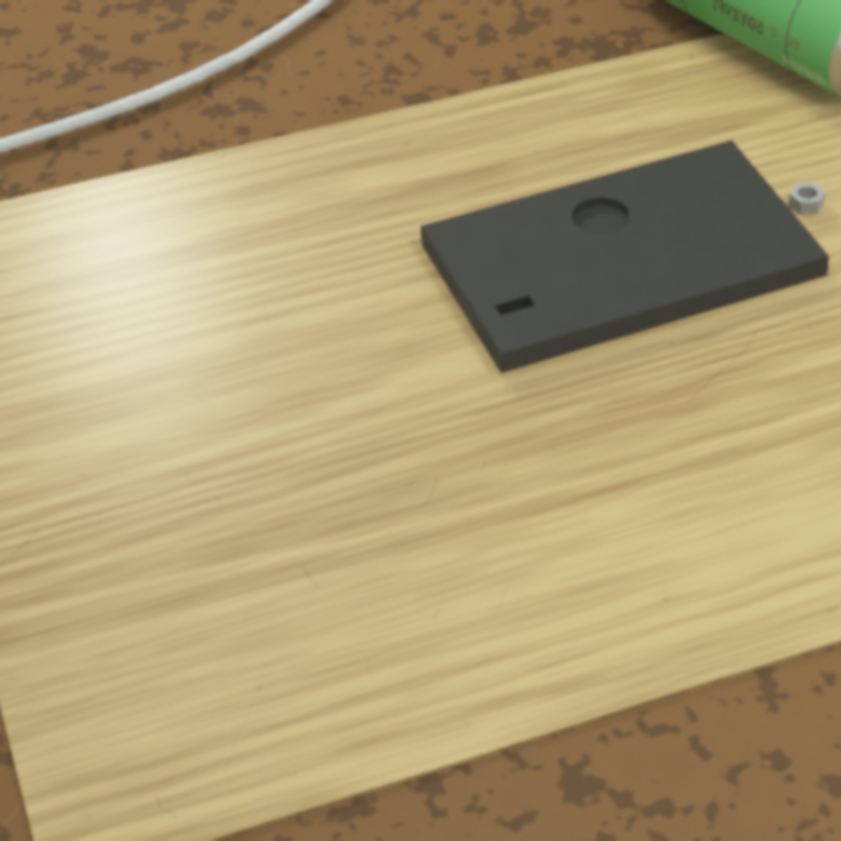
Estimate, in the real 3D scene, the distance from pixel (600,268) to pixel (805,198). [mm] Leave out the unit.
98

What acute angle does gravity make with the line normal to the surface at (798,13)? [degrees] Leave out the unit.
58

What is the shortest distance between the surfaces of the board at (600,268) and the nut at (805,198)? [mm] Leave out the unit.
7

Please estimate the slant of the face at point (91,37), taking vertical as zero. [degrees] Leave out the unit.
90

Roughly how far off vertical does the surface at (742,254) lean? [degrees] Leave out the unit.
90

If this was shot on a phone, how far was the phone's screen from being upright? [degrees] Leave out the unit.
44

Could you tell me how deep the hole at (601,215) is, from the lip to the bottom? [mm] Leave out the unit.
4

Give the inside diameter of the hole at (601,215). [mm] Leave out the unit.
24

